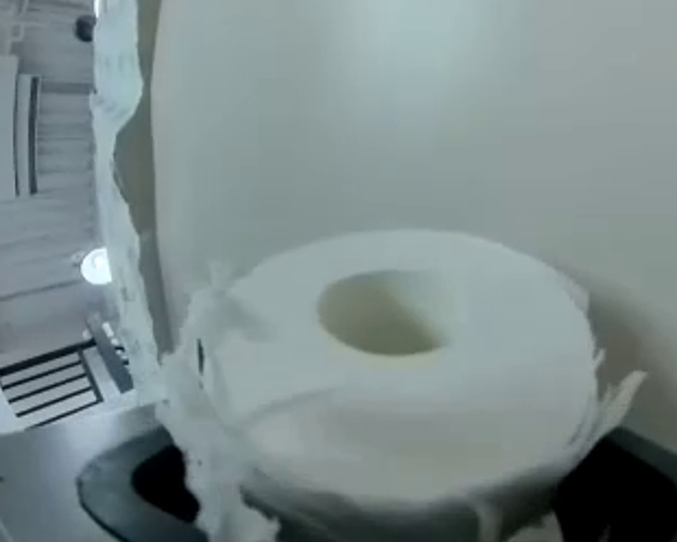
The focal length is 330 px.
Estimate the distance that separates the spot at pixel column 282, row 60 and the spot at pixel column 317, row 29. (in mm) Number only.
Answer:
35
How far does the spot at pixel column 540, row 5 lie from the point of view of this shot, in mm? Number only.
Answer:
85
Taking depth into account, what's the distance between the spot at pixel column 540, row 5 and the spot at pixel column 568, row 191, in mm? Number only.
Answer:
75
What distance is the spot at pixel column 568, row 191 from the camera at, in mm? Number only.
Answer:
104
